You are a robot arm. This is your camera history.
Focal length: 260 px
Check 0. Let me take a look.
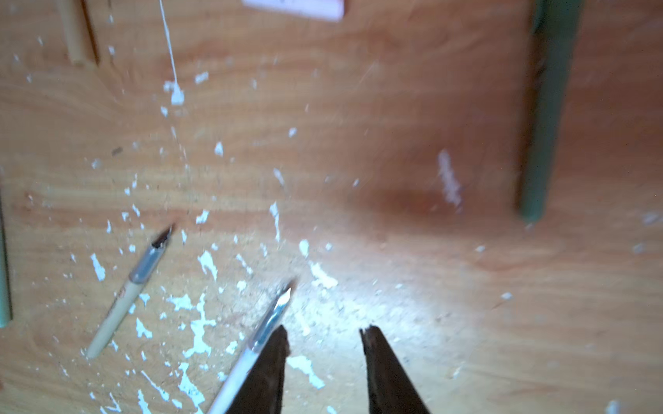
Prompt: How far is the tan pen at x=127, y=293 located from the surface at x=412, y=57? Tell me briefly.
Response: 0.233 m

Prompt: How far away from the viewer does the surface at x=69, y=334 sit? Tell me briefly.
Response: The surface at x=69, y=334 sits about 0.217 m away.

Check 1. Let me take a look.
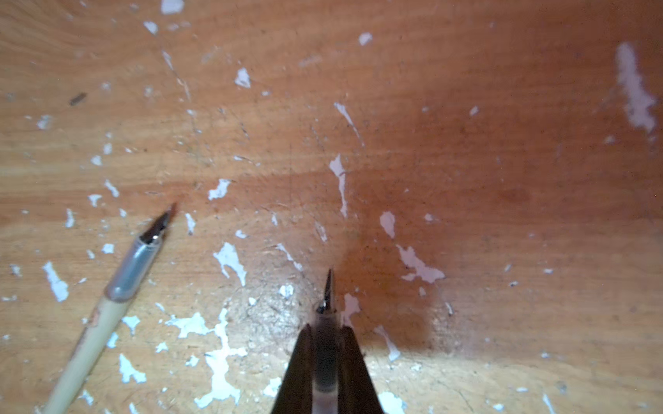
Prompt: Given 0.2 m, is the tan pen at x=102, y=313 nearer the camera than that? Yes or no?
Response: yes

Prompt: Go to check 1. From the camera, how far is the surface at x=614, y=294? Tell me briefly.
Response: About 0.098 m from the camera.

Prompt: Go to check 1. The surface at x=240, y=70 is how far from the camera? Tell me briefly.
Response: About 0.103 m from the camera.

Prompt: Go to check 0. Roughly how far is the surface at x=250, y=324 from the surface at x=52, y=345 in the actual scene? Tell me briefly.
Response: That's roughly 0.188 m.

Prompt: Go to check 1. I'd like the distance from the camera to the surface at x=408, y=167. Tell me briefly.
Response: Looks like 0.100 m.

